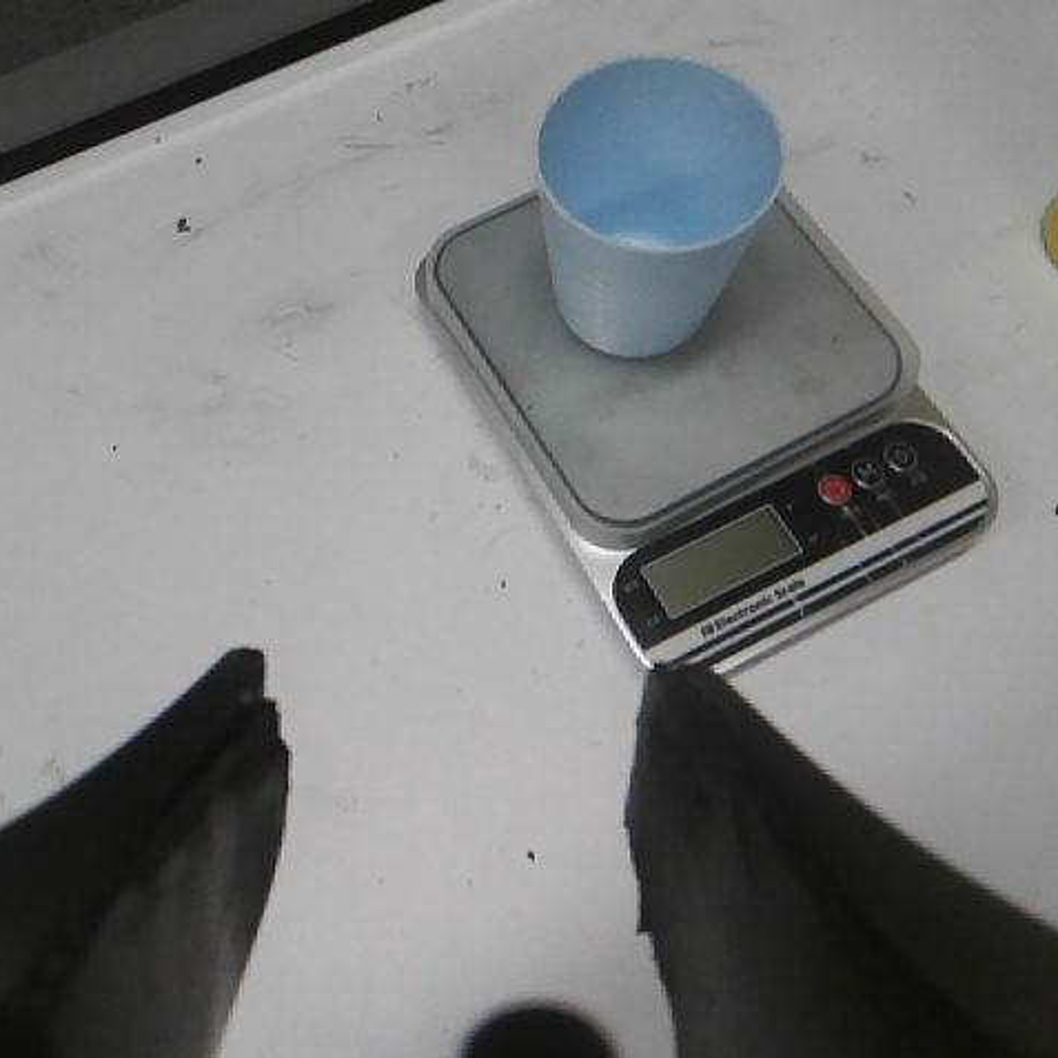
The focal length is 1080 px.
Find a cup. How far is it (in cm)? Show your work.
Pixel: (659, 149)
Endpoints: (566, 319), (711, 67)
Span in the image = √((711 − 566)² + (319 − 67)²) = 291 px
Physical span ≈ 9.4 cm
Distance from the camera = focal length × physical span / span in the image = 1080 × 9.4 / 291 = 34.9 cm
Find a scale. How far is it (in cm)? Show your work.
Pixel: (757, 477)
Endpoints: (539, 490), (870, 292)
Span in the image = √((870 − 539)² + (490 − 292)²) = 386 px
Physical span ≈ 14.5 cm
Distance from the camera = focal length × physical span / span in the image = 1080 × 14.5 / 386 = 40.6 cm
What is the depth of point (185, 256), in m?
0.469
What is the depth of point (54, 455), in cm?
43.1
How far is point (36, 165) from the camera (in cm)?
49.4
